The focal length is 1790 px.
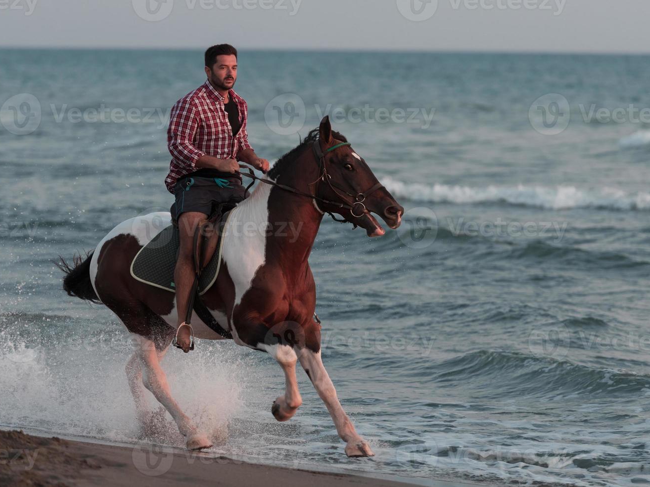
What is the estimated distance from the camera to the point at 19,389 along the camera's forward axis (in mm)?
17241

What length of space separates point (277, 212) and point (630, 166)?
154ft

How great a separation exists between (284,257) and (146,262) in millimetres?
1830

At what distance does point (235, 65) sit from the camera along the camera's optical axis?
13.5 m

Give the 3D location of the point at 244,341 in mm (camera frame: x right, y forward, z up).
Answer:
(-560, 12475, -679)

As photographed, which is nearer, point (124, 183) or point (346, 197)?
point (346, 197)

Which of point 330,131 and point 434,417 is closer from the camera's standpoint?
point 330,131

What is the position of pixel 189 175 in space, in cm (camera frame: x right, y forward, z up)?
(-103, 1371, 52)

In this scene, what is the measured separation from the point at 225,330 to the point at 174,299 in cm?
48

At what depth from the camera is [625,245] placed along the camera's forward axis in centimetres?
3414

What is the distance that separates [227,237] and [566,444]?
3653mm

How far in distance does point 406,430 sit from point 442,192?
33658mm

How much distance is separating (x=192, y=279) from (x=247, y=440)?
212cm

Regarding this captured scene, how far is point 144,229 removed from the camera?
566 inches

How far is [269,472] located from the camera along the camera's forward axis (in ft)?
39.3

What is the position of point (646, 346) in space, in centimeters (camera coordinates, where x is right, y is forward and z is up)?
(380, 2125, -122)

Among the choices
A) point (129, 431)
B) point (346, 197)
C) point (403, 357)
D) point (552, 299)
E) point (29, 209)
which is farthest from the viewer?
point (29, 209)

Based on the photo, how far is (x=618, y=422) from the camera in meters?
16.1

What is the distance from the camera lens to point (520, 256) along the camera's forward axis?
32.1 meters

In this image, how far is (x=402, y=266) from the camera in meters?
30.6

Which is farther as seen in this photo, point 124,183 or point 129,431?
point 124,183

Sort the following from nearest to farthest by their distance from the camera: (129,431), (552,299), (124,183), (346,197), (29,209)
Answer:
(346,197) < (129,431) < (552,299) < (29,209) < (124,183)

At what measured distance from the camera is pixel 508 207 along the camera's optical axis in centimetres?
4570
